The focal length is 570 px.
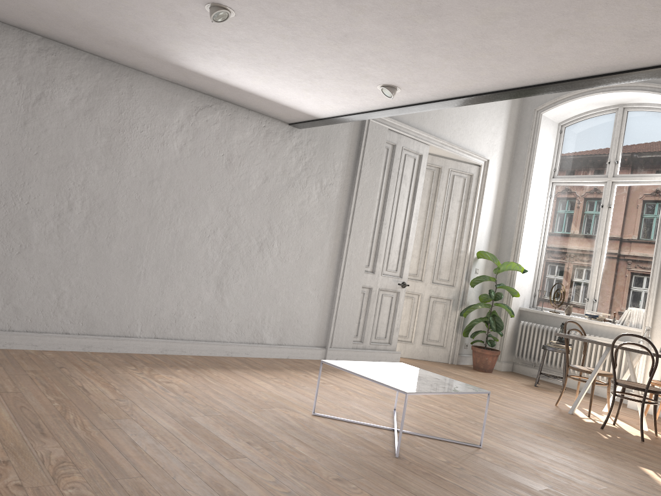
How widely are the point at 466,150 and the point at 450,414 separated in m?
4.12

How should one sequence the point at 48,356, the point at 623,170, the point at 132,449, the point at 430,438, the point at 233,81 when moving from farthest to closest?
the point at 623,170
the point at 233,81
the point at 48,356
the point at 430,438
the point at 132,449

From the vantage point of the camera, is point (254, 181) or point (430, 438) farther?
point (254, 181)

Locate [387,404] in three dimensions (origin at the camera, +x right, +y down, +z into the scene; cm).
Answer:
(48, 127, 480)

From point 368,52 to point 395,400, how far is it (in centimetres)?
265

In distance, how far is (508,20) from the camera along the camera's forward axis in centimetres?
294

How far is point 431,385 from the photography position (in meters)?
3.79

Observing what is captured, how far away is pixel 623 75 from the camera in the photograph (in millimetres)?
3343

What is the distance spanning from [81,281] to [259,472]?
9.16 feet

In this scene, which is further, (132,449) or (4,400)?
(4,400)

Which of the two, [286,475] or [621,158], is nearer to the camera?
[286,475]

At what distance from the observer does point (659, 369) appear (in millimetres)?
6588

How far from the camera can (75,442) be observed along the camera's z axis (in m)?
2.82

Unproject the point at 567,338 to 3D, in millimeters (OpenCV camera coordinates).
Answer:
(2532, 918, 6125)

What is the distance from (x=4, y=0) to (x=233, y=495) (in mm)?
3534

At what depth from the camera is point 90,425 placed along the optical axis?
3.08 m

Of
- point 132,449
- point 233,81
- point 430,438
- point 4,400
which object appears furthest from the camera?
point 233,81

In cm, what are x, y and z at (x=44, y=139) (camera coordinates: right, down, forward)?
(-228, -90, 457)

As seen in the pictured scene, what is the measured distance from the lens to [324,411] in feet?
13.8

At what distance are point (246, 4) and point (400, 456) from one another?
111 inches

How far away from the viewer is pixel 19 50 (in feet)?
14.5

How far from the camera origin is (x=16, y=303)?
4541 mm

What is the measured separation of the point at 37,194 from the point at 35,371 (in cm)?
145
